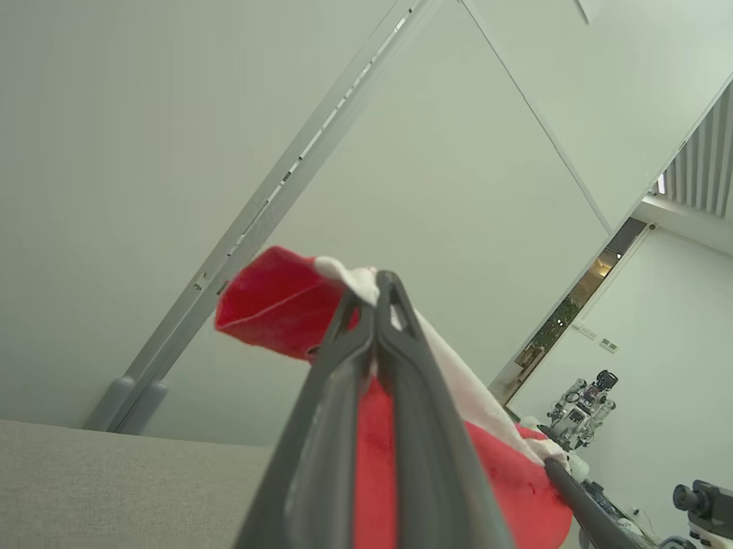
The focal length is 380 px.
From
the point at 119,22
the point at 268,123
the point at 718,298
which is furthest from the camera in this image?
the point at 718,298

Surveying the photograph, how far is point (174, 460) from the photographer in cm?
48.2

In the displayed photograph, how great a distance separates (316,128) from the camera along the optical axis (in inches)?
27.23

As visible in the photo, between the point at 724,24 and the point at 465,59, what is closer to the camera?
the point at 465,59

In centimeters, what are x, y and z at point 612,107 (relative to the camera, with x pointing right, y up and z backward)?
(74.6, 50.6, -110.3)

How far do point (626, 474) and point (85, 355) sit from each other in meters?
4.190

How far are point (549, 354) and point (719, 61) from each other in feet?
11.138

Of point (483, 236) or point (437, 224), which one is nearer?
point (437, 224)

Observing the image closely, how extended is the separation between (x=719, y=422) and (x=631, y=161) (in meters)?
3.281

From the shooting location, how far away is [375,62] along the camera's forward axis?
0.701 m

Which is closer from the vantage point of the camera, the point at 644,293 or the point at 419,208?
the point at 419,208

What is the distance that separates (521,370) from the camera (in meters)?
4.134

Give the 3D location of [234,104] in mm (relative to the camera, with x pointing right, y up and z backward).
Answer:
(-213, 277, -593)

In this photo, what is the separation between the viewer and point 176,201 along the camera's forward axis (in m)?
0.618

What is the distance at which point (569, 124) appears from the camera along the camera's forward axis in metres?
1.047

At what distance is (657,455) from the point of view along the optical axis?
3.268 m

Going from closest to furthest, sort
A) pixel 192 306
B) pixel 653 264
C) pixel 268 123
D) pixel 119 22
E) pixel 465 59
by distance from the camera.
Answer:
1. pixel 119 22
2. pixel 268 123
3. pixel 192 306
4. pixel 465 59
5. pixel 653 264

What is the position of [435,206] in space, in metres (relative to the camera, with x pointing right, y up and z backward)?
(0.176, 0.175, -0.942)

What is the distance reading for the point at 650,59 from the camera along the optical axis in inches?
42.76

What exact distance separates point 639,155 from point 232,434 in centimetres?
155.2

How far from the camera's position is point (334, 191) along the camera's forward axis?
780 mm

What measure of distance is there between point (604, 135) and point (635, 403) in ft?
11.204

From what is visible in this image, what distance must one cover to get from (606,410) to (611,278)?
1.272 meters
